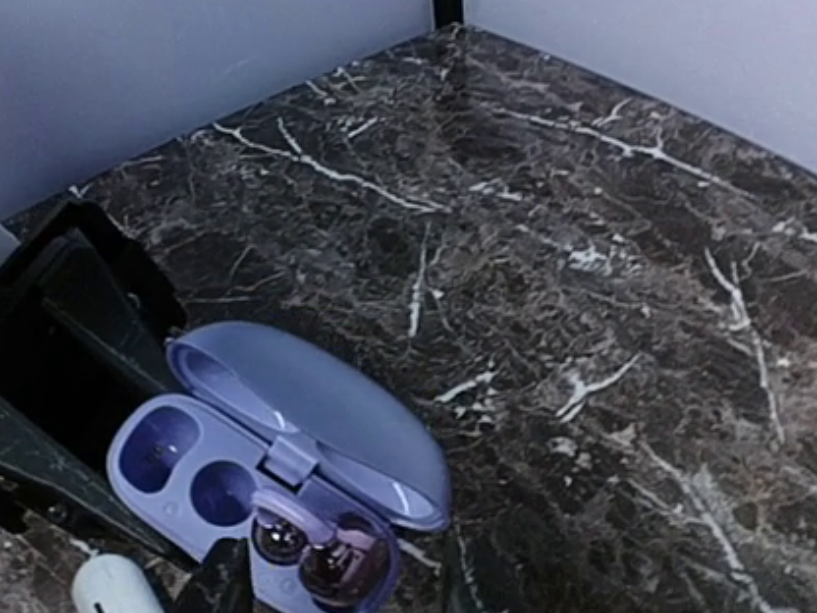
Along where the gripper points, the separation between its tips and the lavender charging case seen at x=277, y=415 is 36 mm.
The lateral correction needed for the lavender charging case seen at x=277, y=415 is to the left.
